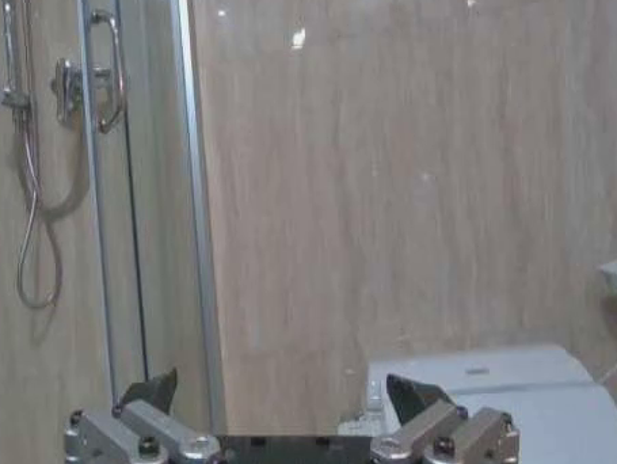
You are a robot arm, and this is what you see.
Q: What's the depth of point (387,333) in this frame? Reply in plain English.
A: Point (387,333) lies at roughly 1129 mm from the camera.
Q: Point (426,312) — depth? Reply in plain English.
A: The camera sees point (426,312) at a depth of 1124 mm.
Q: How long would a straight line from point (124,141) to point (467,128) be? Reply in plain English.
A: The straight-line distance between point (124,141) and point (467,128) is 796 mm.
